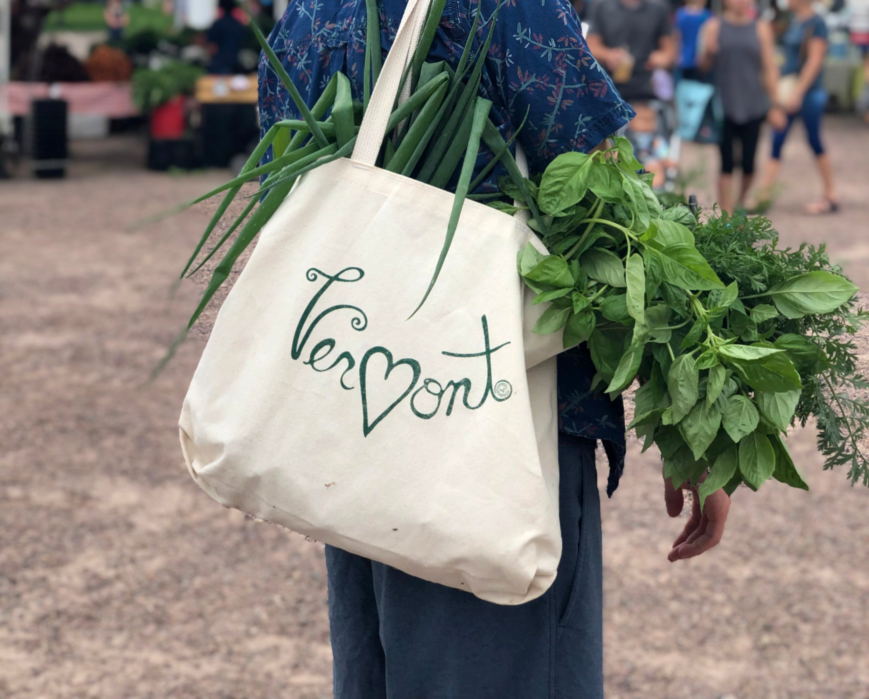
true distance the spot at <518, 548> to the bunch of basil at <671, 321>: 0.4 m
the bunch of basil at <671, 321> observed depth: 2.0 m
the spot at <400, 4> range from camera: 2.0 m
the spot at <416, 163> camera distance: 2.0 m
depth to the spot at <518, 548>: 1.9 m
